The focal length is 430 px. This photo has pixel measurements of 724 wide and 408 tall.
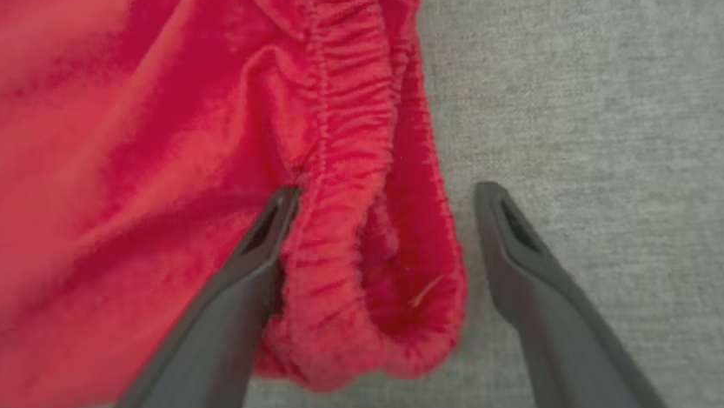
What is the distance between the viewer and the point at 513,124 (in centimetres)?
10.2

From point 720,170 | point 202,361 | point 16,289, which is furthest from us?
point 16,289

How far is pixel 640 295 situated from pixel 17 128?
168 millimetres

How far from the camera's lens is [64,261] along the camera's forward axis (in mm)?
108

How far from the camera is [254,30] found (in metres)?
0.098

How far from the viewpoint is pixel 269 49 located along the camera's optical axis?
3.85 inches

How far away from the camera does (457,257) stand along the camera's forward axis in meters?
0.095

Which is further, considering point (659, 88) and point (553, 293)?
point (659, 88)

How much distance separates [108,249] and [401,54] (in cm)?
8.5

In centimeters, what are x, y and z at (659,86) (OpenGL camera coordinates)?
(7.0, 2.7, -9.6)

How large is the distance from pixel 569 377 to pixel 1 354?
0.131m

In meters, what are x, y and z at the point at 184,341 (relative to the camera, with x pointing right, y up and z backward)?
(-0.027, -0.021, -0.069)

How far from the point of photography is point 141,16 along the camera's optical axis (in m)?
0.110

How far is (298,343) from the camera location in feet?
0.267

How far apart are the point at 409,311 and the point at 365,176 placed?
0.033 meters

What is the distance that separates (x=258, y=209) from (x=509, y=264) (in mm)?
59

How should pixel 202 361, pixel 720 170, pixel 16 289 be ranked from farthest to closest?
pixel 16 289
pixel 720 170
pixel 202 361

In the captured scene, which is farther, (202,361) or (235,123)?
(235,123)

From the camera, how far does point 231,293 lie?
7.8cm

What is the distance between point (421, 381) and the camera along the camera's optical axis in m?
0.097

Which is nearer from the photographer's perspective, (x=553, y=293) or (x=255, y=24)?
(x=553, y=293)

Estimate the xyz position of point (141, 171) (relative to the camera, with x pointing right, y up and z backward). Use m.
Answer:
(-0.055, 0.008, -0.108)

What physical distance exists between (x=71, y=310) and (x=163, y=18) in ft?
0.257
